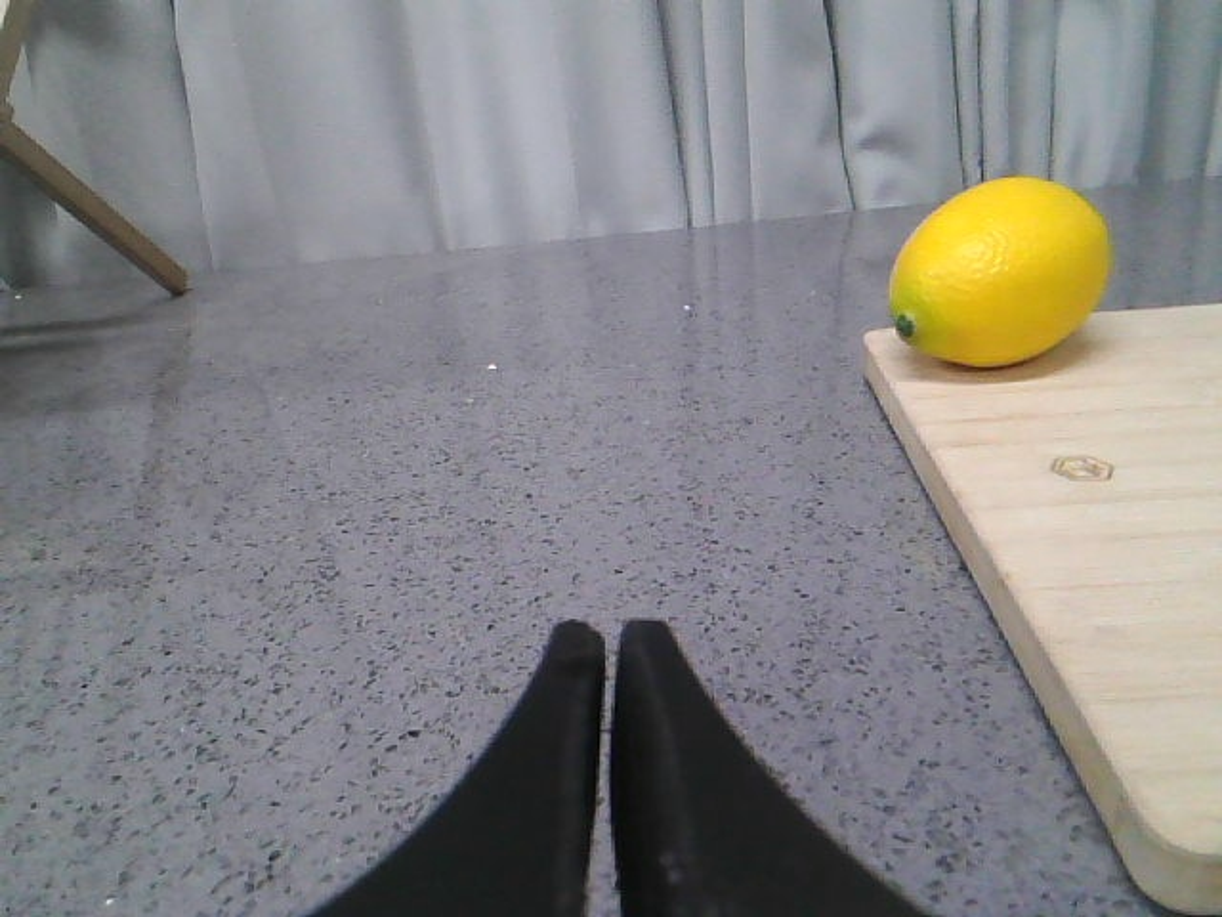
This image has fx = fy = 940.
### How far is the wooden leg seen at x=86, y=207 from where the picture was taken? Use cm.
58.7

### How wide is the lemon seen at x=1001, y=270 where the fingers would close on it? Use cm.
8.0

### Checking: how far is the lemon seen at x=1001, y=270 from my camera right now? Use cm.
33.4

